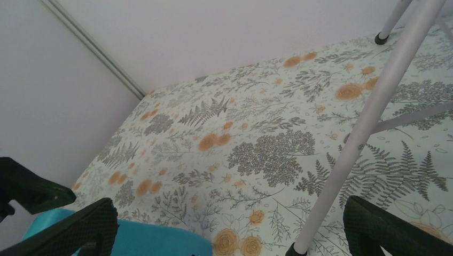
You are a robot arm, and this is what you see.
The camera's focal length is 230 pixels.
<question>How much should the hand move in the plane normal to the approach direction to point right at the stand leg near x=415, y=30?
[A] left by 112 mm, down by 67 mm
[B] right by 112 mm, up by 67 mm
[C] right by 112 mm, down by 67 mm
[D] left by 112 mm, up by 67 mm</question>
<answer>[B] right by 112 mm, up by 67 mm</answer>
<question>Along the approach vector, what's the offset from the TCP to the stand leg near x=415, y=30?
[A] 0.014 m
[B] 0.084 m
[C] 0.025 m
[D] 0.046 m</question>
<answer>[B] 0.084 m</answer>
